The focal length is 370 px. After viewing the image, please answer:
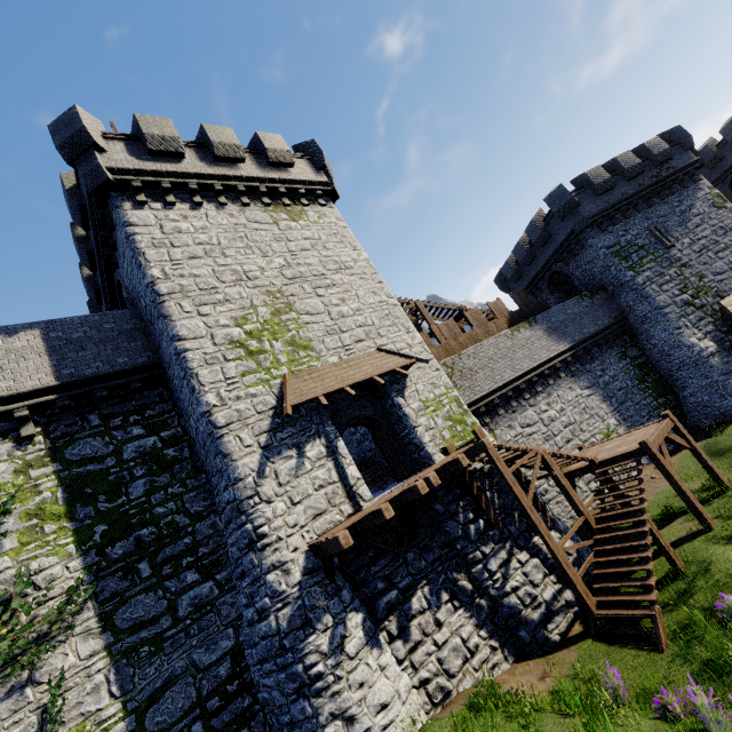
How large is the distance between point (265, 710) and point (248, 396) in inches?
318

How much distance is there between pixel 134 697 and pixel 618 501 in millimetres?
15211

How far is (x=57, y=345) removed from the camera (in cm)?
1213

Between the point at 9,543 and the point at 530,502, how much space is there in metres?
14.8

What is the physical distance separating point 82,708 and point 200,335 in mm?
9811

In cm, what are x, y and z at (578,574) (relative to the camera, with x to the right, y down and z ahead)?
(650, 639, 1121)

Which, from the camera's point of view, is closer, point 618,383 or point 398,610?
point 398,610

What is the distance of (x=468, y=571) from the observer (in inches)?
472

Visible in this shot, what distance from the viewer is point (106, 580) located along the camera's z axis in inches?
399

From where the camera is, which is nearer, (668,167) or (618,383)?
(618,383)

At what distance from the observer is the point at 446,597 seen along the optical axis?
11.1 metres

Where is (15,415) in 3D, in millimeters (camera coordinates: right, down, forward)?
(-10349, 1469, 10805)

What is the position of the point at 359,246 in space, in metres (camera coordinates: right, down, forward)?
(-0.31, -5.88, 18.00)

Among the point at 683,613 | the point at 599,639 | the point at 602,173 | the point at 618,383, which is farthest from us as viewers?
the point at 602,173

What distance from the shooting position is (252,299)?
13469 mm

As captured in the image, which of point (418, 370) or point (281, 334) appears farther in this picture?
point (418, 370)

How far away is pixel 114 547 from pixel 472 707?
10333 millimetres

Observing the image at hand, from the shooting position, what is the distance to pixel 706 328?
21484 mm

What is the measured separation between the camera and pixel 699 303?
72.2 feet

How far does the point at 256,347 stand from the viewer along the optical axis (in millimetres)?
12516

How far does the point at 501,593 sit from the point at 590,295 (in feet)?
65.4

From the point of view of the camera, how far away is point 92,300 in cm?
1912

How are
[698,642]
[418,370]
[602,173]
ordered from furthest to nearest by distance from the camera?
[602,173] > [418,370] > [698,642]
